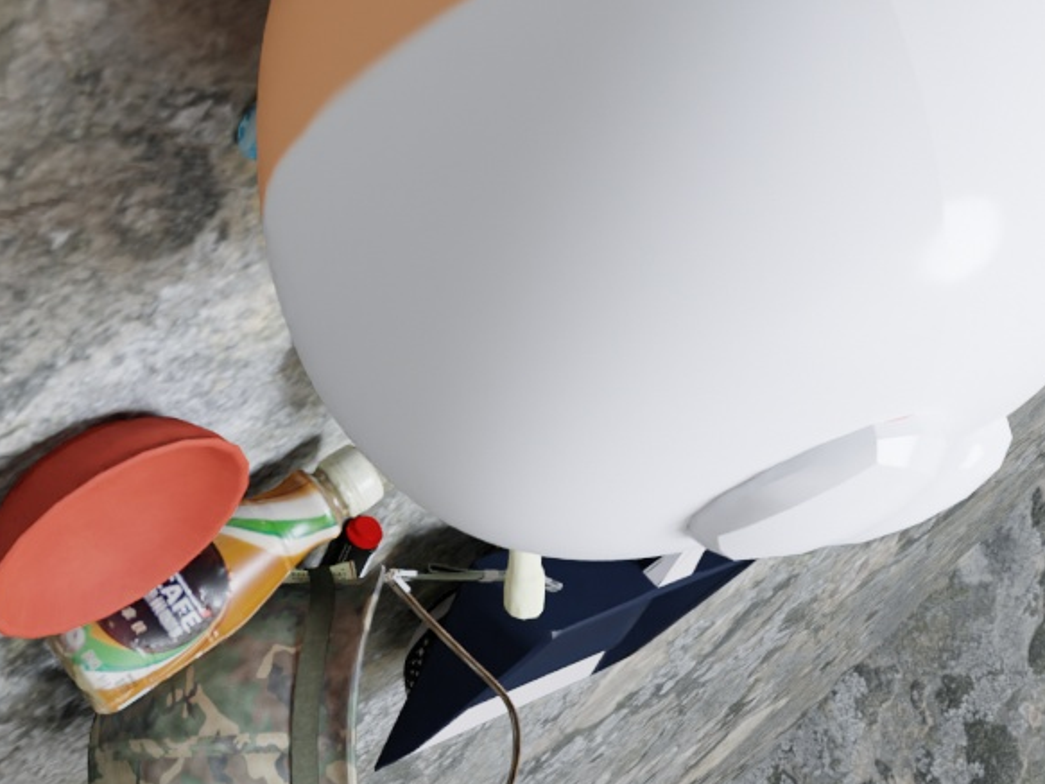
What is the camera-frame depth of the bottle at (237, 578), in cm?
78.3
